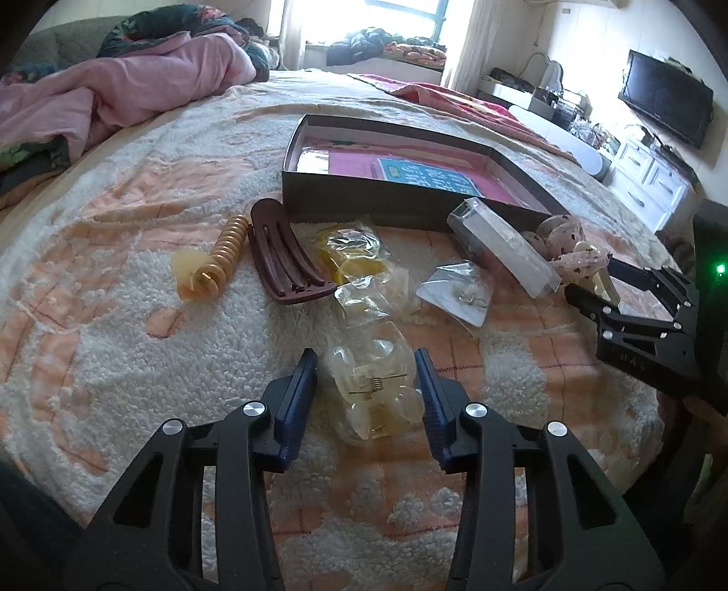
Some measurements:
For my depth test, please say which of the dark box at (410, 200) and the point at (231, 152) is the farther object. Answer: Between the dark box at (410, 200) and the point at (231, 152), the greater distance from the camera belongs to the point at (231, 152).
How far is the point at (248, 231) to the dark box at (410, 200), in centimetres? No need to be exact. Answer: The distance from the point at (248, 231) to the dark box at (410, 200) is 12 centimetres.
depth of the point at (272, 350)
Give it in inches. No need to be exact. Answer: From the lens, the point at (272, 350) is about 5 inches away.
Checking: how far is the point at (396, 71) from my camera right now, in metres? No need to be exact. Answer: Measured from the camera, the point at (396, 71) is 2.11 metres away.
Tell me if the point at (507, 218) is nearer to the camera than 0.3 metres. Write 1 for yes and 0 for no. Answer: 1
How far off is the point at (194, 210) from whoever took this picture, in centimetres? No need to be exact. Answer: The point at (194, 210) has a depth from the camera of 20 centimetres.
